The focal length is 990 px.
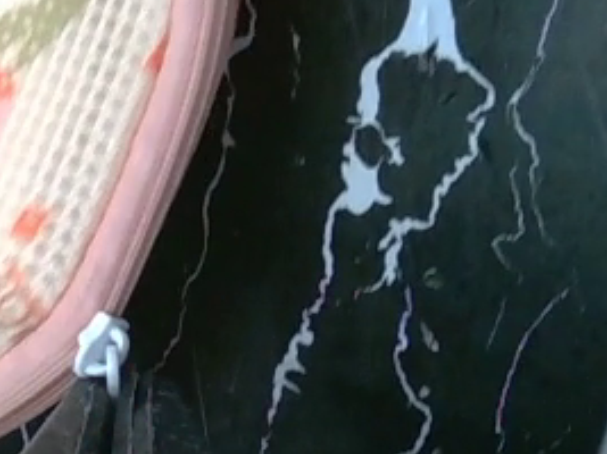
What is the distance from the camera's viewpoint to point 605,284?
0.156m

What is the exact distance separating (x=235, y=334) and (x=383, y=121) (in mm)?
50

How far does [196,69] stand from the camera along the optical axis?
157 mm

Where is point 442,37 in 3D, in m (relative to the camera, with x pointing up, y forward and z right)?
(0.031, 0.168, 0.022)

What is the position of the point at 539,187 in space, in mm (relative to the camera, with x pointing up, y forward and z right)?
(6, 161, 36)

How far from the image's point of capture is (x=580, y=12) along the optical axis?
157 millimetres

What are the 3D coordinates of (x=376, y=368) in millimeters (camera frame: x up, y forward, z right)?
(-25, 176, 12)

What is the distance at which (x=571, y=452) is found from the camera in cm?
16.0

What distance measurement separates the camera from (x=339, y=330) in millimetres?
179

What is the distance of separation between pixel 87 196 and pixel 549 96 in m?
0.073

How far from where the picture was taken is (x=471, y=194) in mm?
166

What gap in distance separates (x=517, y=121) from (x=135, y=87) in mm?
61

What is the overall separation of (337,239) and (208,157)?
32 mm

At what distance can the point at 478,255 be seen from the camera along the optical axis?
0.544 feet

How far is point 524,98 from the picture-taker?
0.161 metres

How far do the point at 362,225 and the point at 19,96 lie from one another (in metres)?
0.063

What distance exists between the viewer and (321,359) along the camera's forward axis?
0.181 m
